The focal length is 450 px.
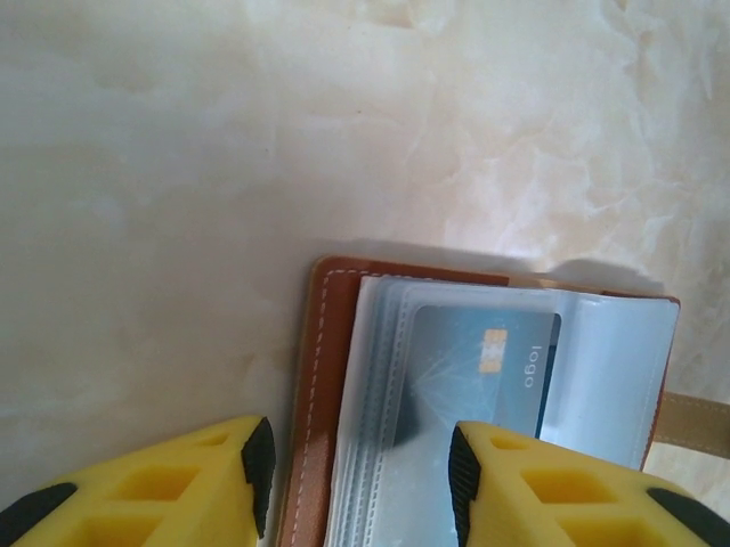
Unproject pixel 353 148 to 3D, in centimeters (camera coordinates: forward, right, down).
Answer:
(9.5, -0.1, -2.7)

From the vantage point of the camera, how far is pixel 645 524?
5.6 cm

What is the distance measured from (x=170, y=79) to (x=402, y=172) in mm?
51

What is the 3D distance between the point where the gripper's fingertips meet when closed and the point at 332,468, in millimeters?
9

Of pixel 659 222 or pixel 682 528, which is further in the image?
pixel 659 222

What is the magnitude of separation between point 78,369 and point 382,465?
6.3 centimetres

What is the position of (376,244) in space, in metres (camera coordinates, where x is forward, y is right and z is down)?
(0.102, 0.004, -0.007)

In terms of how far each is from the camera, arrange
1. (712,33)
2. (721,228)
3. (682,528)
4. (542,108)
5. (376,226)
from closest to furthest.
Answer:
(682,528)
(376,226)
(542,108)
(712,33)
(721,228)

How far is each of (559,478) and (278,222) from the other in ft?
0.22

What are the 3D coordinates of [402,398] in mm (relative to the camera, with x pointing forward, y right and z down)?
(98, 10, 26)

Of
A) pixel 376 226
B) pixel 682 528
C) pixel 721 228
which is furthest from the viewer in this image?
pixel 721 228

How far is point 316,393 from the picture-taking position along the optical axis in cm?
9.3

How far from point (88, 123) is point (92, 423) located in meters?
0.05

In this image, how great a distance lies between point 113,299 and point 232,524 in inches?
1.63

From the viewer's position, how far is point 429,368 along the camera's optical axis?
10.0 centimetres

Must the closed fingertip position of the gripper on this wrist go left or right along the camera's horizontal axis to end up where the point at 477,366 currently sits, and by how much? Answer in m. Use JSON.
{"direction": "right", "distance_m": 0.028}

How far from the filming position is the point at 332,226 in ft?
0.31

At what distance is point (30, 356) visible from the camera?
0.07 metres

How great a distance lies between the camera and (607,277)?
0.511 ft

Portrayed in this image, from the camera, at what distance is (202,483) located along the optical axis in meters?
0.07

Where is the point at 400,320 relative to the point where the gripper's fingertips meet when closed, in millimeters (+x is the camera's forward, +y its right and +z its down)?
(1, 8, -25)

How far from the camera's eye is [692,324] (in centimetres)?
19.9

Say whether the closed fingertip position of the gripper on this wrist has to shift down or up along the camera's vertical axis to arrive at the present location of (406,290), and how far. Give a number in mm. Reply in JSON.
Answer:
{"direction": "up", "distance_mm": 32}

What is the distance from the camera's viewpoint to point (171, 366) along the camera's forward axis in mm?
82

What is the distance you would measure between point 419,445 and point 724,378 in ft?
0.72

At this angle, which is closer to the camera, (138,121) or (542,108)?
(138,121)

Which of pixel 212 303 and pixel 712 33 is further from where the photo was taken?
pixel 712 33
